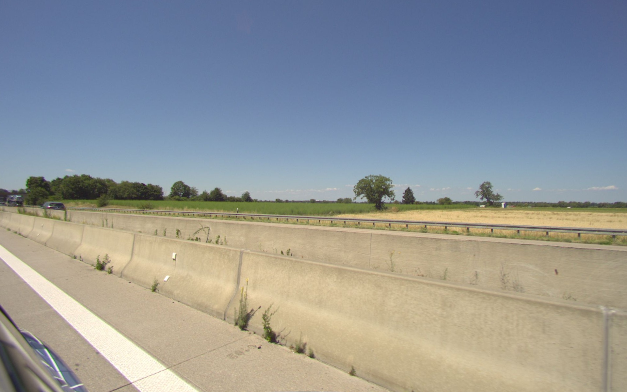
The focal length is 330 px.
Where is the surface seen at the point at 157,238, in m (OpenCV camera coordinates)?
(-4.92, 1.39, 10.65)

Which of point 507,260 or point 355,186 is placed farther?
point 355,186

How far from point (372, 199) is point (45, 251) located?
64516 mm

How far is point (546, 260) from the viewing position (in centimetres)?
385

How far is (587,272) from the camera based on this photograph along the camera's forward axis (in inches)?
141

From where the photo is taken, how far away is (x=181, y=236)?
965 centimetres

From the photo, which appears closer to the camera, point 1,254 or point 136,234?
point 1,254

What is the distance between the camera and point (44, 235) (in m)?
11.5

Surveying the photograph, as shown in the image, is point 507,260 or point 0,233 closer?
point 507,260

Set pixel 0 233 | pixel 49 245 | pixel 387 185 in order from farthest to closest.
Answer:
1. pixel 387 185
2. pixel 0 233
3. pixel 49 245

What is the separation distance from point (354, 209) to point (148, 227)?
2001 inches

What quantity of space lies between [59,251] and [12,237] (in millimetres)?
6787

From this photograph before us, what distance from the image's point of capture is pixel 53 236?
35.3 ft

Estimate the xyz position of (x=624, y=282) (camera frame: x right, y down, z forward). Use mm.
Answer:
(3298, 890, 3400)

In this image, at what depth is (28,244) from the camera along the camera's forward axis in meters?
11.2

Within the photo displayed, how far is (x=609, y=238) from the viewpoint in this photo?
18.4 meters

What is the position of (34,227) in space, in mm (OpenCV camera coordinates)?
(-10935, 1281, 13010)

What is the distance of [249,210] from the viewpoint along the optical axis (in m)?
55.5

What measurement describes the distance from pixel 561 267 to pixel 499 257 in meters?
0.65

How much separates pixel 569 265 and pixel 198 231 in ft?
25.6

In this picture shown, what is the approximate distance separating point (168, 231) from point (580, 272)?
9928 millimetres

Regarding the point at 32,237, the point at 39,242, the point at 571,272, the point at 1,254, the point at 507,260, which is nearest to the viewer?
the point at 571,272

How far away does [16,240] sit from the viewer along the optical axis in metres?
12.6
